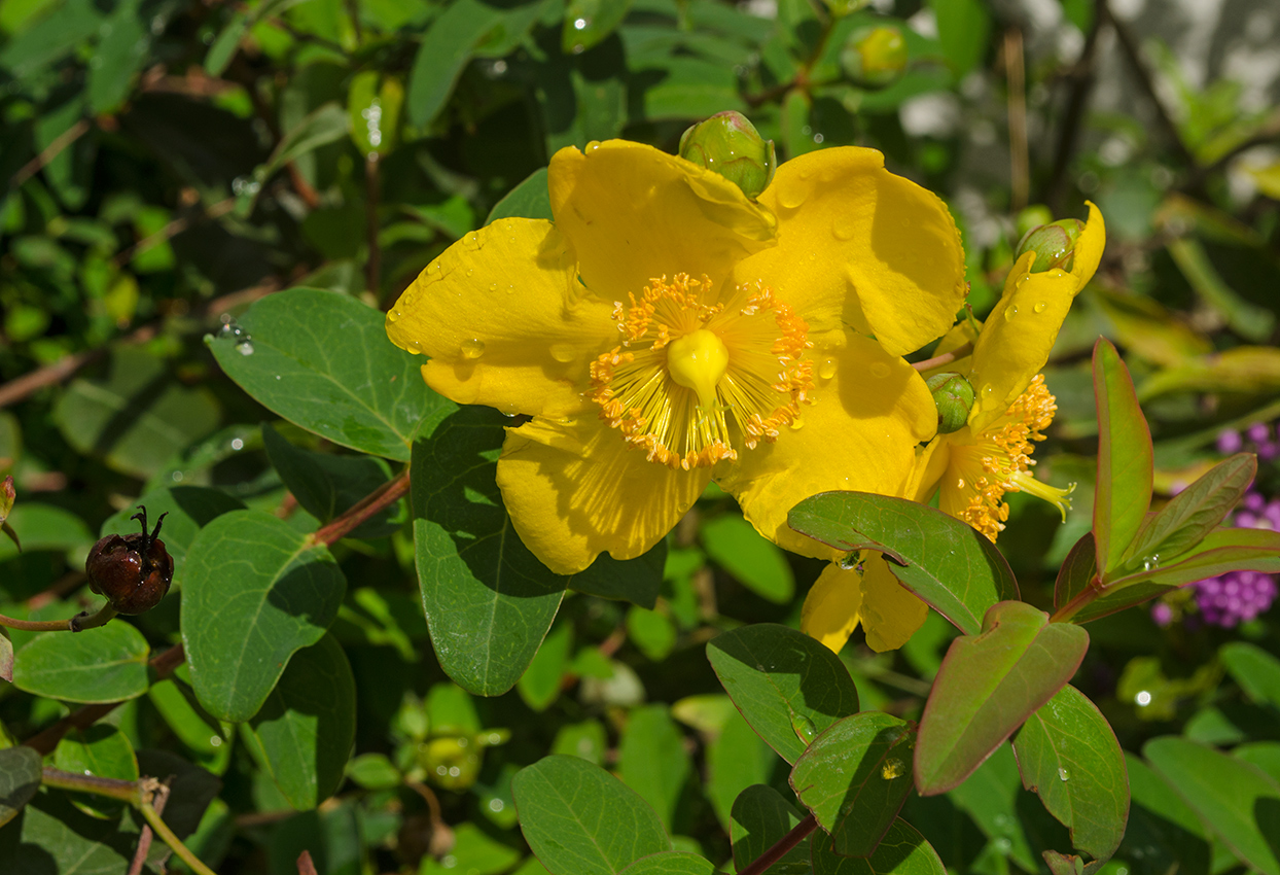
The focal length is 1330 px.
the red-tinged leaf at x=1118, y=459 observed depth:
13.1 cm
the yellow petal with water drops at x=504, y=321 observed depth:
14.1 cm
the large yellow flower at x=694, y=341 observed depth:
14.8 cm
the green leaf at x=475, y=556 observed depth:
14.8 cm
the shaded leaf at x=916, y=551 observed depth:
13.2 cm
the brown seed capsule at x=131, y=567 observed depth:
13.1 cm
